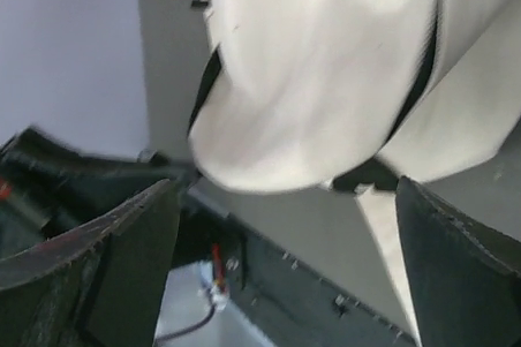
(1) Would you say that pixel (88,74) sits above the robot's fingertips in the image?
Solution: Yes.
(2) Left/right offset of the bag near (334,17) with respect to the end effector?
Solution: The lateral shift required before the jaws line up with the bag near (334,17) is 2.1 centimetres right.
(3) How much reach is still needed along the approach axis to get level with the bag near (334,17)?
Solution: Along where the gripper points, the separation between its tips and the bag near (334,17) is 10.2 centimetres.
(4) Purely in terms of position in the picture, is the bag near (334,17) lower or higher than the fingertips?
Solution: The bag near (334,17) is higher in the picture.
